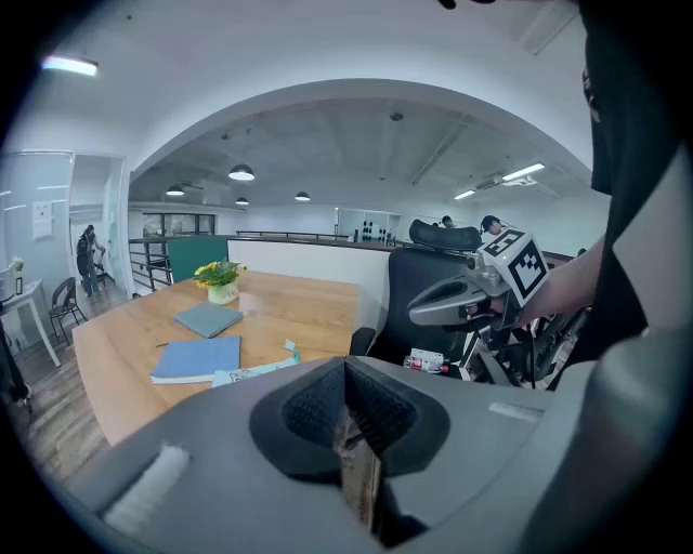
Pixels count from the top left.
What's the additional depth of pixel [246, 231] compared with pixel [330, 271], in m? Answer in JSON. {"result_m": 4.60}
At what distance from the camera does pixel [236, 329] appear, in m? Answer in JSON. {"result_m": 0.43}
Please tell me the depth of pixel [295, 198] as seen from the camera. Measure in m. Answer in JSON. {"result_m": 5.20}
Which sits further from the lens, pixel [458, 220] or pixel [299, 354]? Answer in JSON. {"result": "pixel [458, 220]"}
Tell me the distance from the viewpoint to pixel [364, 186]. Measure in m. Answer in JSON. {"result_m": 4.92}
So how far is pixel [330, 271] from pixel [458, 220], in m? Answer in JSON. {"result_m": 5.31}
